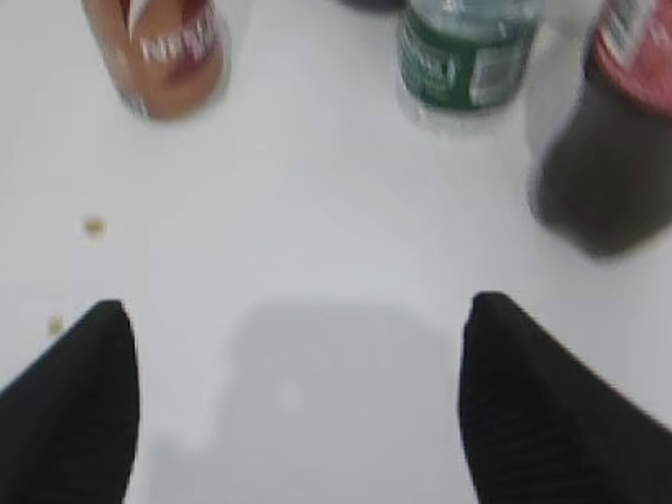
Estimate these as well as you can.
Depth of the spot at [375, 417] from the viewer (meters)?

About 0.309 m.

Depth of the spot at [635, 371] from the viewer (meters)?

About 0.314 m.

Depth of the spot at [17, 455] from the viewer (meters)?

About 0.080 m.

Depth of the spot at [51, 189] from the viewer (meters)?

About 0.362 m.

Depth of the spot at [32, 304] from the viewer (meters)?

About 0.336 m.

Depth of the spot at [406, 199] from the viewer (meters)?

About 0.352 m.

